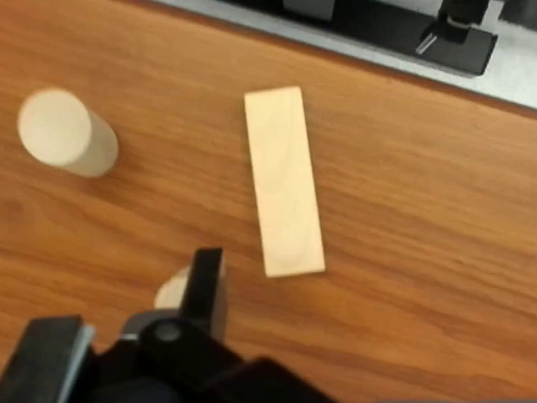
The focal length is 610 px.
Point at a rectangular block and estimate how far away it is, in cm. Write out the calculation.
Position in the image: (280, 158)
Endpoints: (272, 90), (296, 274)
Apparent span = sqrt((296 - 272)^2 + (274 - 90)^2) = 186 px
Physical span: about 9.6 cm
Distance = focal length * physical span / apparent span = 610 * 9.6 / 186 = 31.5 cm
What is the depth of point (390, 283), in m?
0.323
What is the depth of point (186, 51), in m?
0.319
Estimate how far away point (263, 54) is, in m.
0.319
